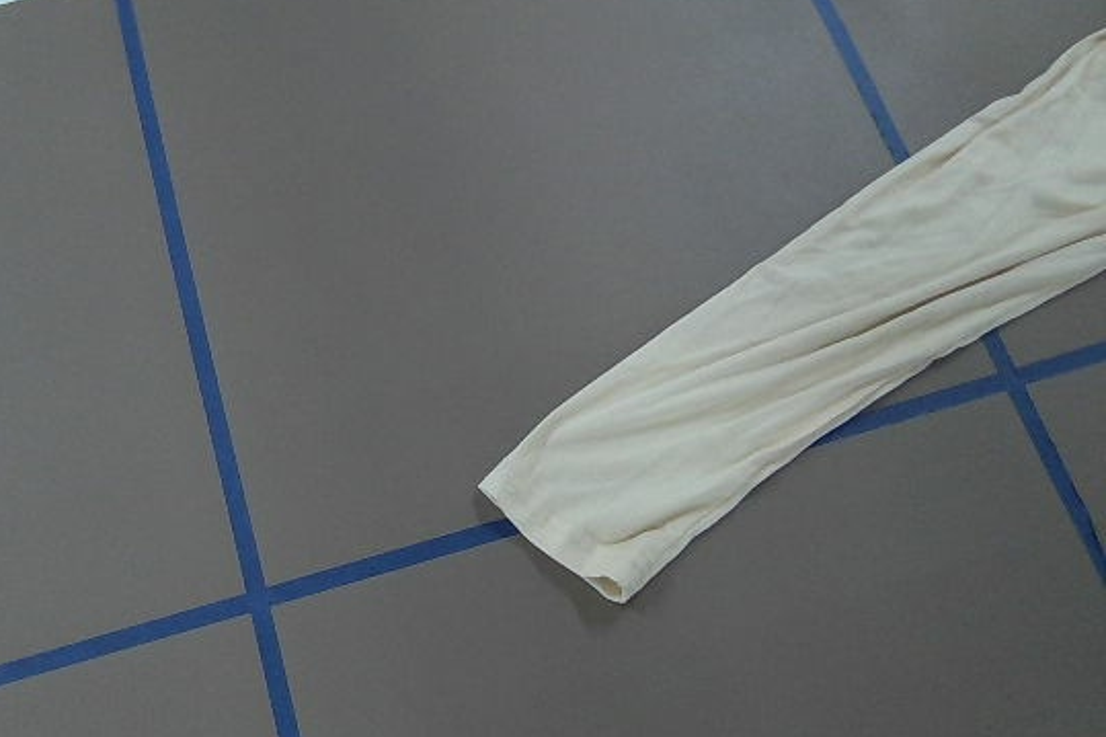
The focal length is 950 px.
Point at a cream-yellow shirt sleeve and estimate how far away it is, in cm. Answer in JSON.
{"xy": [979, 228], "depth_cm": 51.7}
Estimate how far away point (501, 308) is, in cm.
51.6
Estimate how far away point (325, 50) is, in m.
0.567
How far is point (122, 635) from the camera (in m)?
0.472
